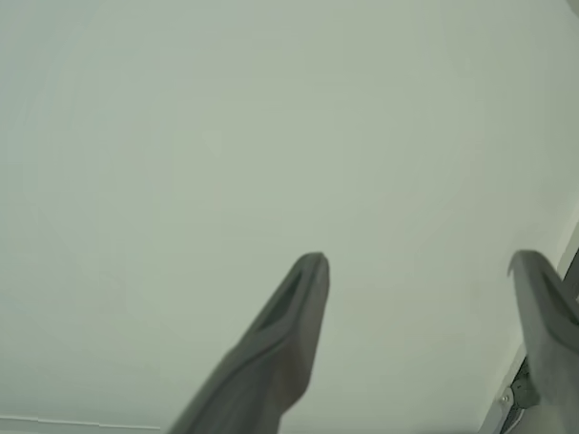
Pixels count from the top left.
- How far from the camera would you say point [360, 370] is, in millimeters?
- Its depth is about 848 millimeters.
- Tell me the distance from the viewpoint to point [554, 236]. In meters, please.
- I'd estimate 0.670 meters.
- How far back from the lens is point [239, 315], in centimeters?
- Approximately 80.0 centimeters.
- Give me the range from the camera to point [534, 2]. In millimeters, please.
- Looks like 515 millimeters.
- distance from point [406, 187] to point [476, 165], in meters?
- Straight line: 0.103 meters.
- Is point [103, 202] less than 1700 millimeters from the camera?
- Yes
